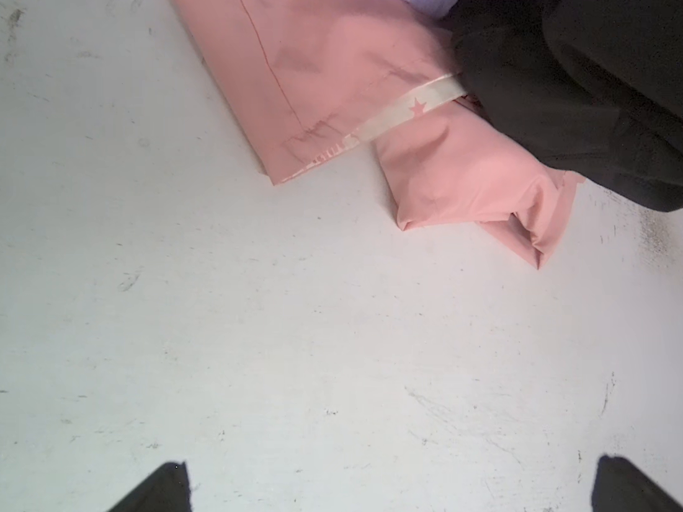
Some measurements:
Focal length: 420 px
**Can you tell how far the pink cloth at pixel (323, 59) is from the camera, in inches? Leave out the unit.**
9.0

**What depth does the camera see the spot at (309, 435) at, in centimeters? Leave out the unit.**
23.7

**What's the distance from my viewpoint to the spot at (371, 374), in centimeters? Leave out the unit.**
26.3

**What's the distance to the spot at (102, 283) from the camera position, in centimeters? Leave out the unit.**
19.7

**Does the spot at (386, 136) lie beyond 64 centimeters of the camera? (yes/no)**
No

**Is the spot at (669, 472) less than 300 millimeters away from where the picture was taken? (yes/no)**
No

